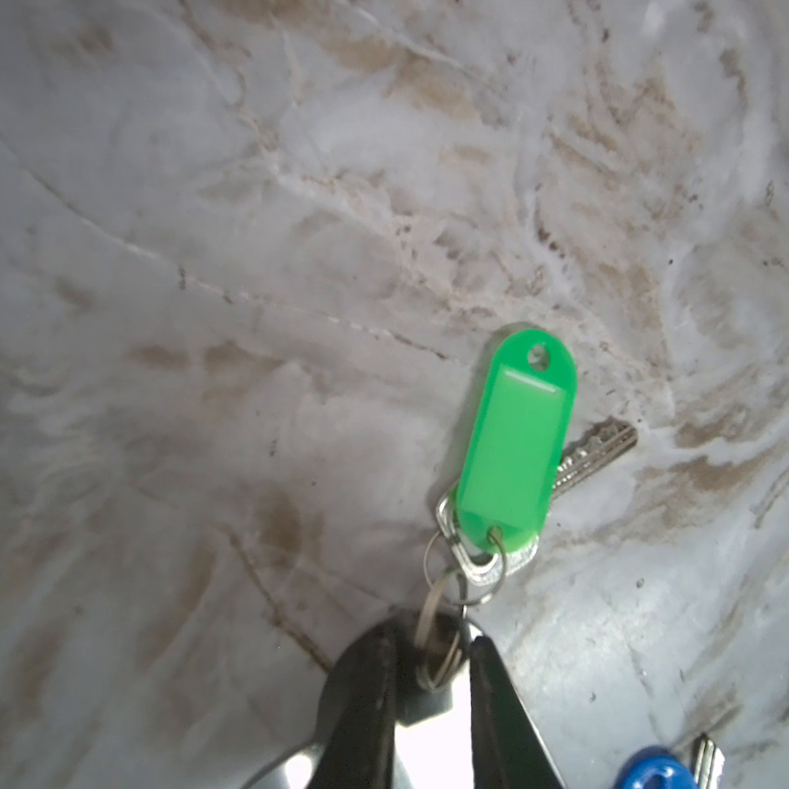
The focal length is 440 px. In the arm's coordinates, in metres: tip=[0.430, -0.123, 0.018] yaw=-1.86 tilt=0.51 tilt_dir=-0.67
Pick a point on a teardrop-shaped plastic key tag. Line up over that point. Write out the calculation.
Teardrop-shaped plastic key tag: at (532, 382)
Going straight down, the gripper lands at: (420, 658)
Gap right in the image ≈ 0.026 m
Gap up in the image ≈ 0.058 m
Image right, in the arm's axes = (cos(yaw), sin(yaw)) = (cos(-1.86), sin(-1.86)) = (-0.285, -0.958)
Image up, in the arm's axes = (-sin(yaw), cos(yaw)) = (0.958, -0.285)
Move = gap right × image right + gap up × image up = 0.026 × (-0.285, -0.958) + 0.058 × (0.958, -0.285) = (0.048, -0.041) m
Goal = tip + move = (0.430, -0.123) + (0.048, -0.041) = (0.478, -0.164) m
Length of the move = √(0.048² + (-0.041)²) = 0.063 m
Lined up already (within 0.02 m)? 0.063 ≥ 0.02, so no
